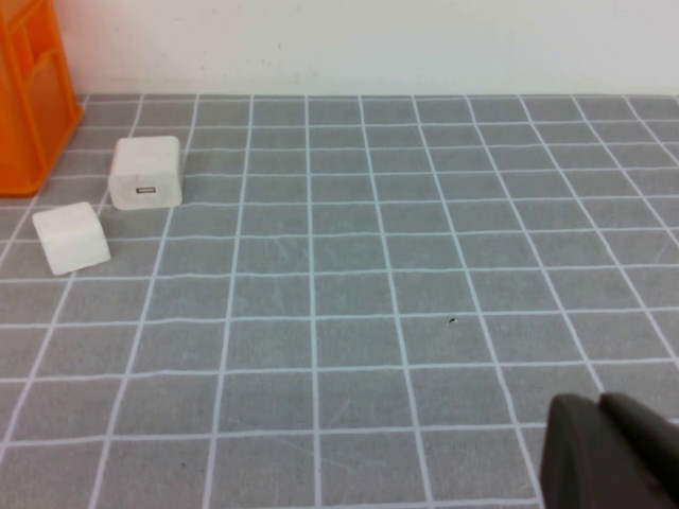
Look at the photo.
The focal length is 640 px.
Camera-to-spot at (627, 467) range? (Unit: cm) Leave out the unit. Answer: 8.9
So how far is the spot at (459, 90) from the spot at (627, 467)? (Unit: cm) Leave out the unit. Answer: 62.2
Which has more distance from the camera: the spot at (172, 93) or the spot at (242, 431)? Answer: spot at (172, 93)
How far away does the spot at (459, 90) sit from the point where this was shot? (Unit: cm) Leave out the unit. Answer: 66.8
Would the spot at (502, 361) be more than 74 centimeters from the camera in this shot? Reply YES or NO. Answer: NO
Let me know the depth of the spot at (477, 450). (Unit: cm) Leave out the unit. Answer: 34.1
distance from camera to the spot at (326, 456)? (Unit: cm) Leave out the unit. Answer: 33.3
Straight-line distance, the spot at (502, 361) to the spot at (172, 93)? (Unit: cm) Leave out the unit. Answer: 42.9
